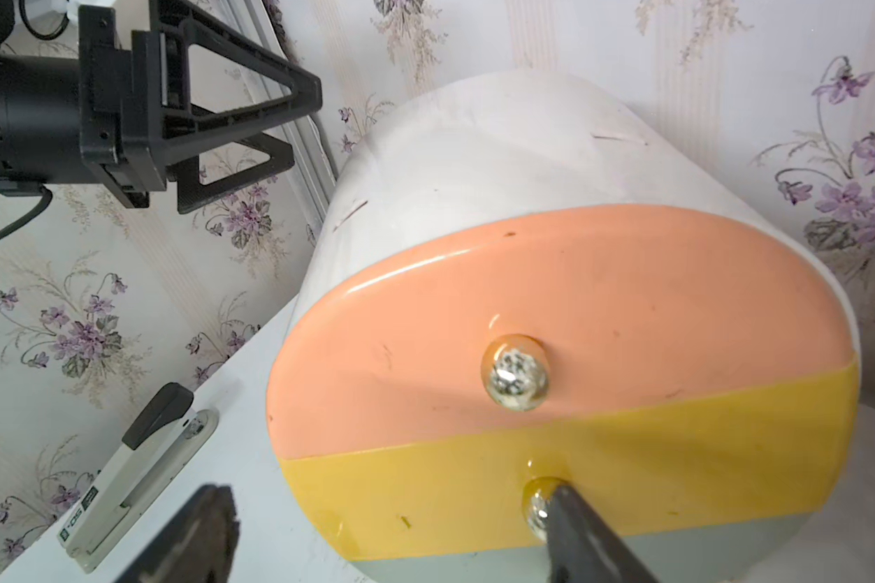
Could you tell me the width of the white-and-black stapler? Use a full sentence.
Edge to edge, the white-and-black stapler spans 55 mm.

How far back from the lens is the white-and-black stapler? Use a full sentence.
From the lens, the white-and-black stapler is about 428 mm away.

